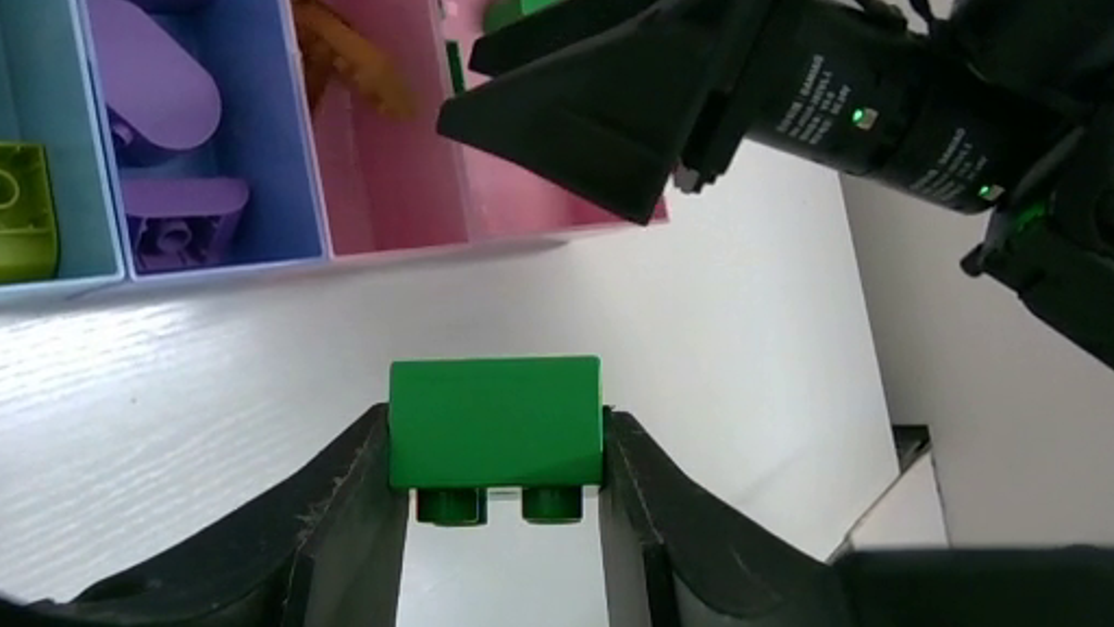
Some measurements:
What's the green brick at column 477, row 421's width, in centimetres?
About 1.9 centimetres.
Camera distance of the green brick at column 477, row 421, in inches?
About 5.1 inches.
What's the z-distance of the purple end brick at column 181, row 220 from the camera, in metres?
About 0.324 metres.
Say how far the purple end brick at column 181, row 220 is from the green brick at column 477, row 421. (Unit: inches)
About 9.4 inches.
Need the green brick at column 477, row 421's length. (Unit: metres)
About 0.032 metres.
